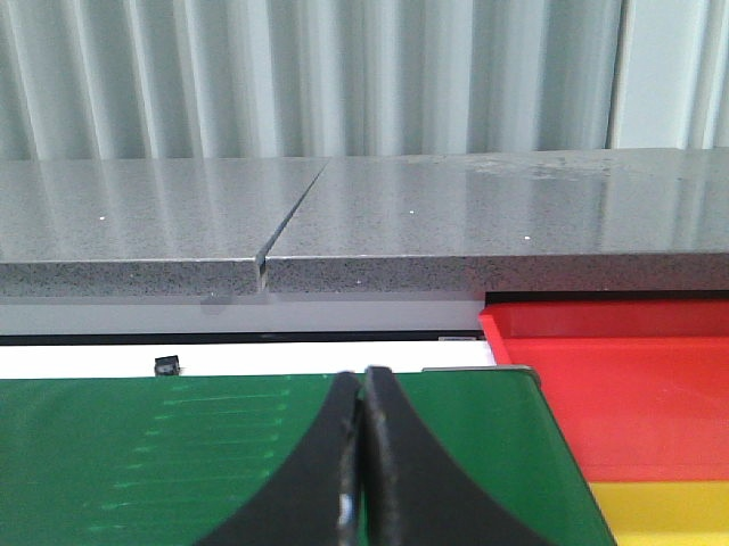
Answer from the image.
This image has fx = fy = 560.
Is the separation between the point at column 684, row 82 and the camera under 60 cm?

No.

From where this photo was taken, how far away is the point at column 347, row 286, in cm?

54.4

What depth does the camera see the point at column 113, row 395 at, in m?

0.371

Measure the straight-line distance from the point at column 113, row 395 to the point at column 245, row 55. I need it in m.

0.852

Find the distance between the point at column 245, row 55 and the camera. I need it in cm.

107.3

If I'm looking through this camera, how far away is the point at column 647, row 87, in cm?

102.7

